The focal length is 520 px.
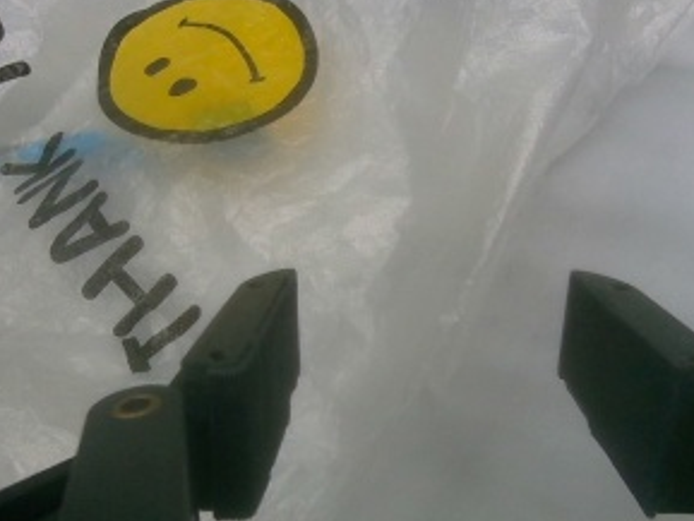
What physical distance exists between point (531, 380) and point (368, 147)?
0.11 meters

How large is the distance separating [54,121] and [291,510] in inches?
8.27

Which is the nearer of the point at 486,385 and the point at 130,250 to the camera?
the point at 486,385

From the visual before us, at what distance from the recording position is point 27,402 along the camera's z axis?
17.9cm

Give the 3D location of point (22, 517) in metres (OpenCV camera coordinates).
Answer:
(-0.038, 0.031, 0.064)

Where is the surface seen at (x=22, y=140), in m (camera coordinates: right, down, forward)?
(-0.148, -0.055, 0.250)

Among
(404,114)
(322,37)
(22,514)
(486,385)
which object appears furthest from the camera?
(322,37)

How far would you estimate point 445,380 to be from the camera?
15.9 cm

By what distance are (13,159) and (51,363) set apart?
11.1cm

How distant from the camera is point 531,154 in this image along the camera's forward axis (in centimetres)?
19.7

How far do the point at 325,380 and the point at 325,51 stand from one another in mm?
157

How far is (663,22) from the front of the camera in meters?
0.22

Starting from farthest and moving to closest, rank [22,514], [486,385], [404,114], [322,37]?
1. [322,37]
2. [404,114]
3. [486,385]
4. [22,514]

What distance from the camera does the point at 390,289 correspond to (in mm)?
178

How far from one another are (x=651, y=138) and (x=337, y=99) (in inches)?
5.03

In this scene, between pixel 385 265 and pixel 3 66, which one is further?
pixel 3 66

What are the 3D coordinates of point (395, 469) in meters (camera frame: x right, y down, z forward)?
(0.014, 0.060, 0.148)

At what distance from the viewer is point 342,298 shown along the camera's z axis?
17.9cm

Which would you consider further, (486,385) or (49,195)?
(49,195)

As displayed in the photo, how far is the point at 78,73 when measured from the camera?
0.27 meters

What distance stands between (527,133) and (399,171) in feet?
0.17

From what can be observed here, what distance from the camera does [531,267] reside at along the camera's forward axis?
0.17m

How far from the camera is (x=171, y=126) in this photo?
23.4 cm
